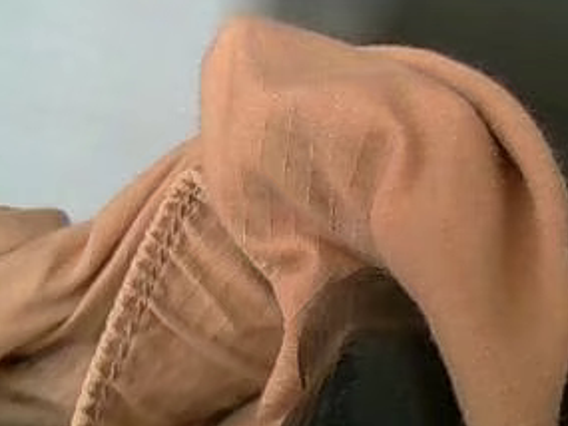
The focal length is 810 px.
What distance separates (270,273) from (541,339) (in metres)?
0.040

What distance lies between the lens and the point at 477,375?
0.200 feet

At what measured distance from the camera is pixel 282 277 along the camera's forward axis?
9.3 cm

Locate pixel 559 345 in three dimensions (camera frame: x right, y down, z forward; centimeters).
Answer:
(2.2, 1.1, 6.2)

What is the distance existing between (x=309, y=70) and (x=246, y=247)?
0.023 m

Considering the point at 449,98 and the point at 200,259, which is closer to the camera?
the point at 449,98

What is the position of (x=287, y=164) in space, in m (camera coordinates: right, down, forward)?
(0.001, -0.005, 0.085)

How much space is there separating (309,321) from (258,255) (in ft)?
0.052

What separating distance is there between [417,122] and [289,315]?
1.15 inches

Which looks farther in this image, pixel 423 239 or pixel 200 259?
pixel 200 259

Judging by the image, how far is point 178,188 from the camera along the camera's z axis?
0.342 ft

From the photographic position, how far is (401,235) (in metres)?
0.068

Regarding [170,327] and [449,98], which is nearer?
[449,98]

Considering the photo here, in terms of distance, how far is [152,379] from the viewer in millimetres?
111

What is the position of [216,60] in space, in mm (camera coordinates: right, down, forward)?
(-7, -17, 95)

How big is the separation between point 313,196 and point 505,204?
0.87 inches

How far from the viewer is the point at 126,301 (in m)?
0.109

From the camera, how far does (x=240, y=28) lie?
0.096 m

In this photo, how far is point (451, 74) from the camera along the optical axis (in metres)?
0.076

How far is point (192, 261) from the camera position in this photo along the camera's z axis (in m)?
0.105

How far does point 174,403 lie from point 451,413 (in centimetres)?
5.8
